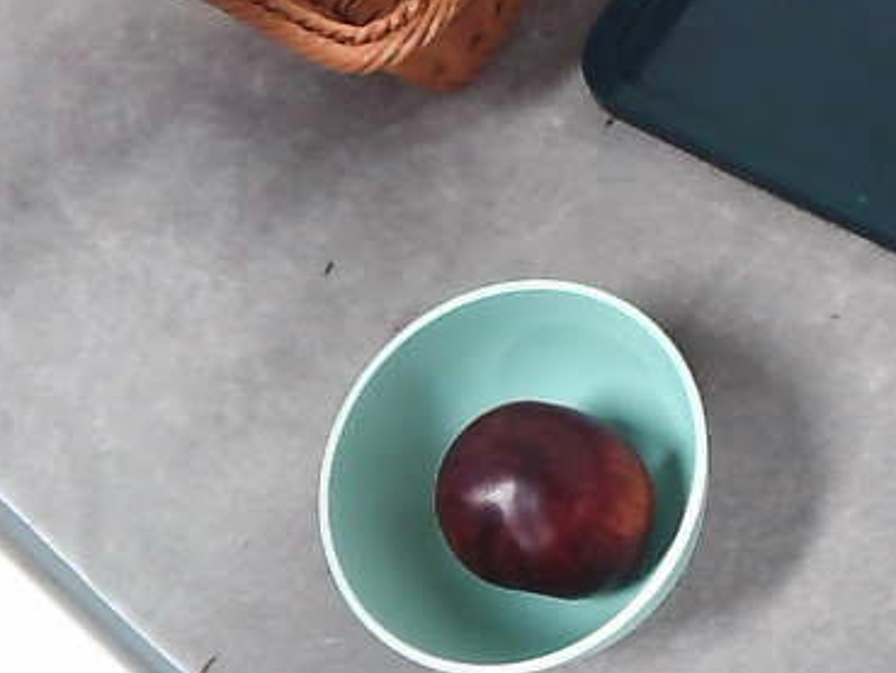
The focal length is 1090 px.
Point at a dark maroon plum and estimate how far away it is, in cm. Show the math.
Location: (545, 499)
Edge pixels: (437, 477), (652, 520)
Span in pixels = √((652 − 437)² + (520 − 477)²) = 219 px
Real span ≈ 6.5 cm
Depth = focal length × real span / span in pixels = 1090 × 6.5 / 219 = 32.4 cm
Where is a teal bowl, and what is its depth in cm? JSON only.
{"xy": [571, 346], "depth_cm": 35.1}
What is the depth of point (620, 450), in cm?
32.7
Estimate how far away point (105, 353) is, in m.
0.456
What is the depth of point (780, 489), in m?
0.344
